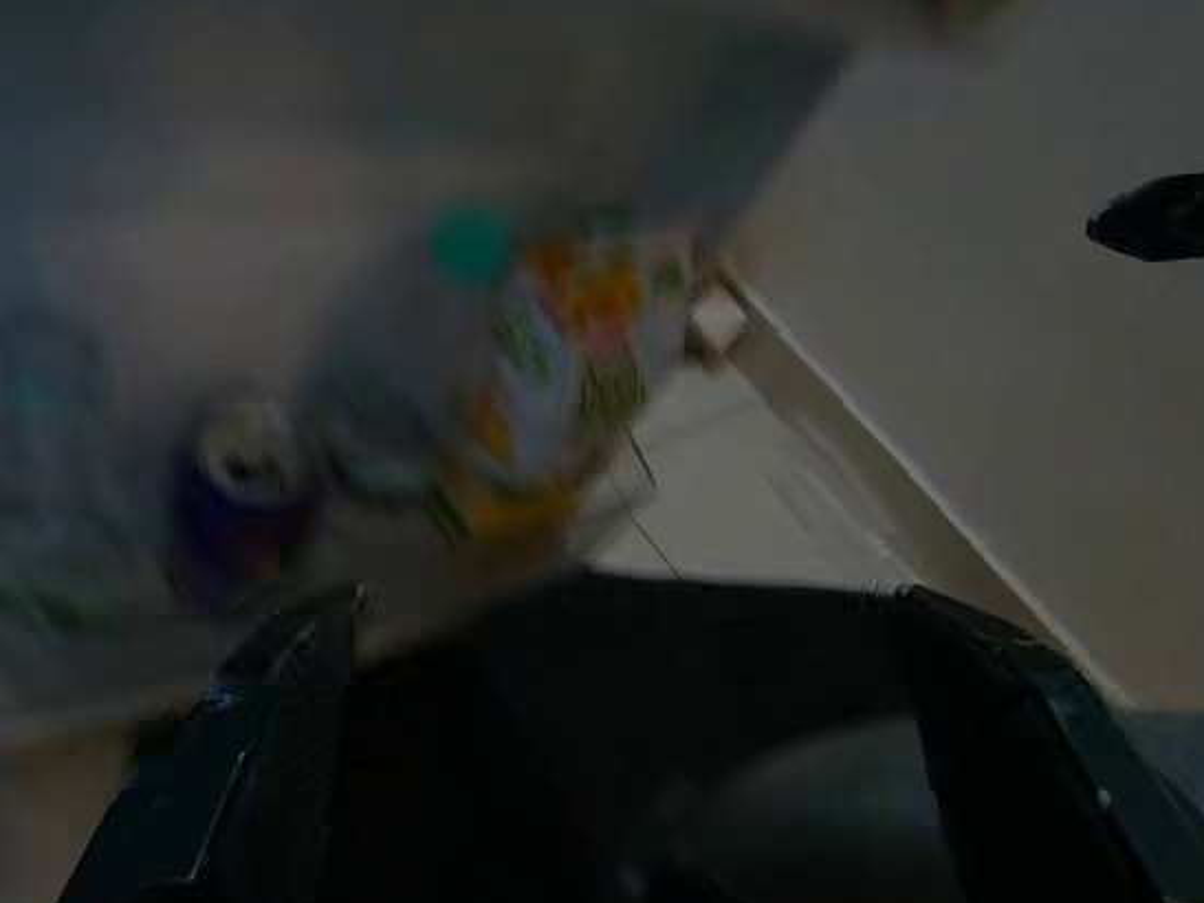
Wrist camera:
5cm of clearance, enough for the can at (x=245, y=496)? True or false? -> false
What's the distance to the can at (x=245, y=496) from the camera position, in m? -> approx. 0.372m
